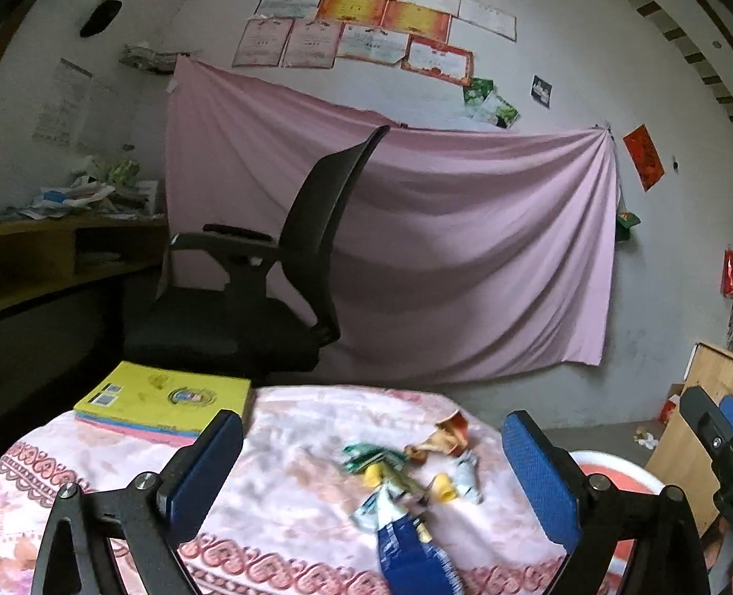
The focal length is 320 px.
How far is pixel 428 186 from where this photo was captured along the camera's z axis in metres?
1.05

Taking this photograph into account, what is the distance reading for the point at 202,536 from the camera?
0.511 feet

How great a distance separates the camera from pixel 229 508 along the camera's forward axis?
0.19 meters

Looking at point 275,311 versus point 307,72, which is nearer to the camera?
point 275,311

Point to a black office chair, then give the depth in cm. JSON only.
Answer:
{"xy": [247, 328], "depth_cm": 51.5}

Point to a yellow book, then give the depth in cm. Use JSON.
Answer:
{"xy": [166, 401], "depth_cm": 30.4}

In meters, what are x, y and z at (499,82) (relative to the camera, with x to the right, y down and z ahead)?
(0.555, -0.933, 1.047)

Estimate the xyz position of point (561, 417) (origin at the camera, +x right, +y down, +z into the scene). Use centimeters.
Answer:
(102.0, 60.7, 134.9)

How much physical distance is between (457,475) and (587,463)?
0.32m

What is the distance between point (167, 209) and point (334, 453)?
3.238 ft

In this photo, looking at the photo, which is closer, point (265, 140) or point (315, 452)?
point (315, 452)

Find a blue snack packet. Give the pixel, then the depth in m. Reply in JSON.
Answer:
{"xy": [419, 565], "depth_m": 0.154}

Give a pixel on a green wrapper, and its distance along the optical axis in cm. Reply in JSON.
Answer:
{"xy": [368, 452], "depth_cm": 28.2}

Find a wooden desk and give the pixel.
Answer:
[31, 263]

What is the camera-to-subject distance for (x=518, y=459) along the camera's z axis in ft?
0.28

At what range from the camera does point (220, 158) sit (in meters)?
0.93

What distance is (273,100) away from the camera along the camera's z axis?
925 millimetres

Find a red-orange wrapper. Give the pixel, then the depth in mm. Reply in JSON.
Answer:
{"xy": [446, 434], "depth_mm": 324}

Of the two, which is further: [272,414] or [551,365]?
[551,365]

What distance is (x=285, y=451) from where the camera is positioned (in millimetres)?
283

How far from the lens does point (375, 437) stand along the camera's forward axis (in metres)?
0.33

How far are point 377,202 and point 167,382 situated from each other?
87.8 cm

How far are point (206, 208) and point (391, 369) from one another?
87.2 cm
